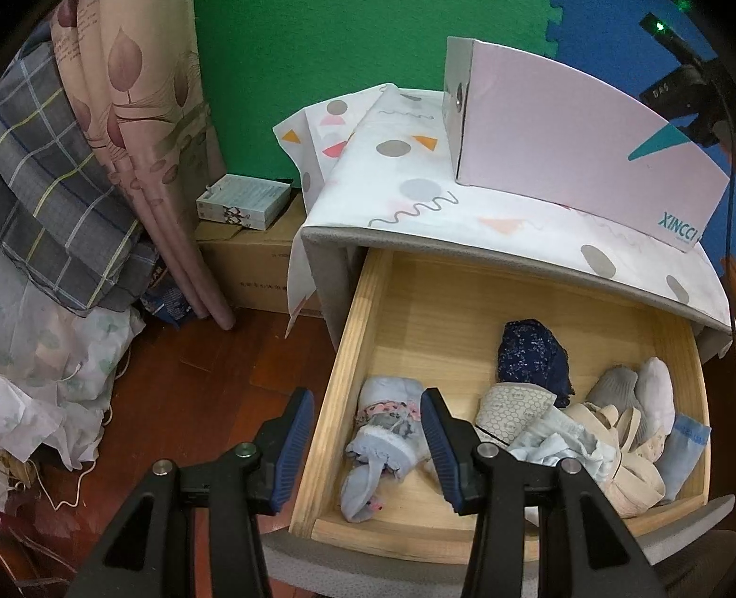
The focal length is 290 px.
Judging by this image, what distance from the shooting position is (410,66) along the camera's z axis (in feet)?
1.24

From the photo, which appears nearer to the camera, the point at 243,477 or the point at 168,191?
the point at 243,477

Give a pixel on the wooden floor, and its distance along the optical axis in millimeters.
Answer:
[191,392], 573 millimeters

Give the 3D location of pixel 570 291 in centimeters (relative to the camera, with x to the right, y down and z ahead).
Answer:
(25.8, -1.3, 30.8)

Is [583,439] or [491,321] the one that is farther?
[491,321]

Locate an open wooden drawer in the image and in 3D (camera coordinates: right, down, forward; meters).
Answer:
[357,321], at (-0.008, 0.016, 0.213)

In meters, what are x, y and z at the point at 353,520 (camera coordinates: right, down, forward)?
(-0.009, 0.141, 0.147)

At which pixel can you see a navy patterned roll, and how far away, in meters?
(532, 356), 0.230 meters

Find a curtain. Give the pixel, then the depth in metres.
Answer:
(148, 131), 0.249 metres

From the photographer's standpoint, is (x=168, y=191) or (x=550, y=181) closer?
(x=550, y=181)

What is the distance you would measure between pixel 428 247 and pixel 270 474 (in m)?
0.14

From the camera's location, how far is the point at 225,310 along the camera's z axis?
23.51 inches

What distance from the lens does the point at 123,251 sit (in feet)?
1.39

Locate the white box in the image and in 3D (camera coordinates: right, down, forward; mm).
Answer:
[584,150], at (158, -112, 149)

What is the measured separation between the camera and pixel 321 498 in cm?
14.3

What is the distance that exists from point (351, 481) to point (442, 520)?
0.310ft

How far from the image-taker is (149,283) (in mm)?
530

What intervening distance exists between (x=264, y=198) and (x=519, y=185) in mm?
500

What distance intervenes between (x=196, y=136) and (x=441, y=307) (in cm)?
52.7

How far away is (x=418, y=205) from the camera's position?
0.19m

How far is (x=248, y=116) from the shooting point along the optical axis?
19.00 inches

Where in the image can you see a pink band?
[392, 407]

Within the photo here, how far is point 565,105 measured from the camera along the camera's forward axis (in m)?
0.13
